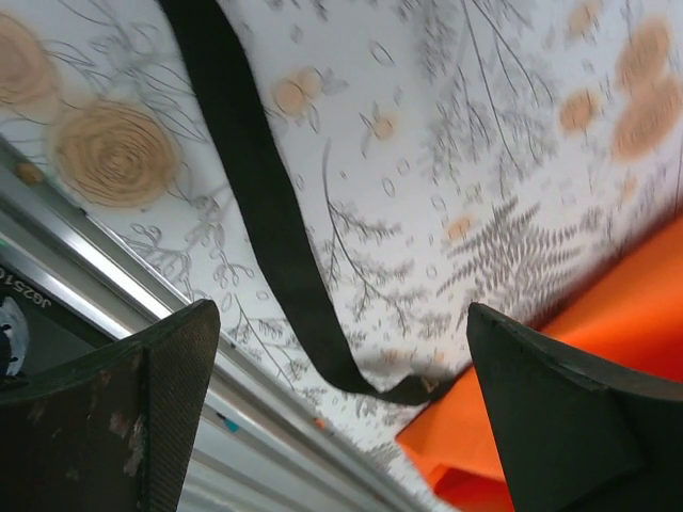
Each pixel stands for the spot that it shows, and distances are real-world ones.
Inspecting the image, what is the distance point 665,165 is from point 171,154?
0.286m

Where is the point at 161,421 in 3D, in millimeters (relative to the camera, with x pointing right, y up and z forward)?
(-44, -41, 104)

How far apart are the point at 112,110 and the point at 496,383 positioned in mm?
149

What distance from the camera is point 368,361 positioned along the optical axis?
26.7 centimetres

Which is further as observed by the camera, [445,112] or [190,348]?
[445,112]

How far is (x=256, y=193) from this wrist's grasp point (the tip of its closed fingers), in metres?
0.061

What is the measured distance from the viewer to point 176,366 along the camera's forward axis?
4.45 inches

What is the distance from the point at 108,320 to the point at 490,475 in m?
0.268

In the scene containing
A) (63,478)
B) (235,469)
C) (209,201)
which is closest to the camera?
(63,478)

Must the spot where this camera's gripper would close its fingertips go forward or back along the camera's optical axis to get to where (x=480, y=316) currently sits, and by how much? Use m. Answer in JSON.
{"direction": "back", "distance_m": 0.020}

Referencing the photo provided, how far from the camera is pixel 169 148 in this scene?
15.2cm

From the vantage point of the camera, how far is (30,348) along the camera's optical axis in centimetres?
16.1

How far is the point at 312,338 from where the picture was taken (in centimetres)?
23.5

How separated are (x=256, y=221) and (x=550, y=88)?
150mm

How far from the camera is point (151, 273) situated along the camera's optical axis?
0.587 feet

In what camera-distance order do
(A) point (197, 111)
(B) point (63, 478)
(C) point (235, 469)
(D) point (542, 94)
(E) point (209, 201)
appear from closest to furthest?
(B) point (63, 478) → (A) point (197, 111) → (E) point (209, 201) → (D) point (542, 94) → (C) point (235, 469)

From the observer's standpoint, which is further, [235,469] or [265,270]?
[235,469]

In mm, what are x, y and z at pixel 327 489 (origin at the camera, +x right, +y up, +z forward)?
(-9, -197, 352)

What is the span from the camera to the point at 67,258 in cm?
16.3

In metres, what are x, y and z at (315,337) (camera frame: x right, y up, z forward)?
(-0.012, -0.046, 0.236)

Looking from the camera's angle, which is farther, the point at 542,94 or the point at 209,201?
the point at 542,94

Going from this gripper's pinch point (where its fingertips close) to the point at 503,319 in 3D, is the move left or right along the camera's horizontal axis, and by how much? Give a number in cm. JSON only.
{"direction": "right", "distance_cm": 4.6}

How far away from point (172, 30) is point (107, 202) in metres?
0.066

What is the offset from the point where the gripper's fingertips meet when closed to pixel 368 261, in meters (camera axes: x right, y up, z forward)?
(0.015, 0.016, 0.069)

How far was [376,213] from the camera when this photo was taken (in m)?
0.202

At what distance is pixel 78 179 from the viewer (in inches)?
5.82

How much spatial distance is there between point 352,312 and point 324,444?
5.17 inches
